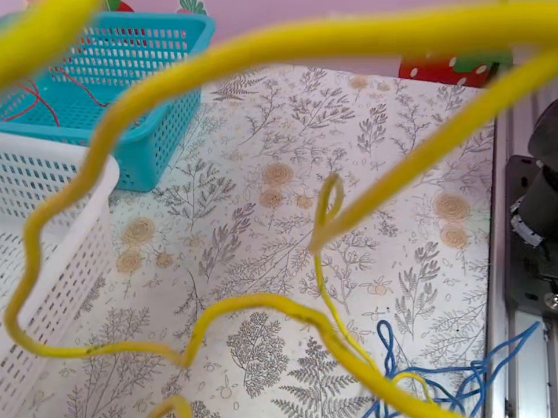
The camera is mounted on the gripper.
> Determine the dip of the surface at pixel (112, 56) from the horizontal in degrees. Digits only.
76
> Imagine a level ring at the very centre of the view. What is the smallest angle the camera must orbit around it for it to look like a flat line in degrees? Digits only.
46
